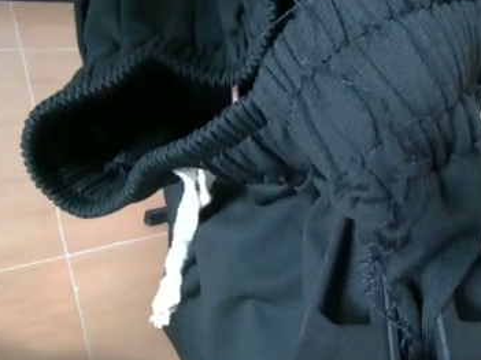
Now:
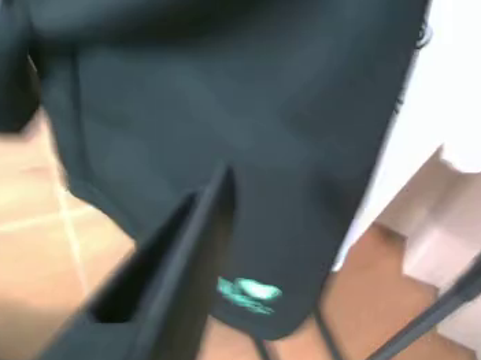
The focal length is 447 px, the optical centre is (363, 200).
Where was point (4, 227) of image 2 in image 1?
[5, 269]
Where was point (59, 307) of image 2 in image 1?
[63, 348]
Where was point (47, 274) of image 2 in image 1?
[47, 316]
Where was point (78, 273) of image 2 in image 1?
[79, 314]
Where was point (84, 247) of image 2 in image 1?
[84, 288]
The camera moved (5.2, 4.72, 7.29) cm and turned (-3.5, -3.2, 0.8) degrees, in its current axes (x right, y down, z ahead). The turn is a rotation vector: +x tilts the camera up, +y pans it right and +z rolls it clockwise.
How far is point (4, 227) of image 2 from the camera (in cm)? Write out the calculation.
Same point in image 1: (5, 269)
Lens distortion: too large to triangulate
Estimated depth ~ 106.0 cm
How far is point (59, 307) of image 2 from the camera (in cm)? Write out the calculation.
Same point in image 1: (63, 348)
Lens distortion: too large to triangulate
Estimated depth ~ 100.3 cm
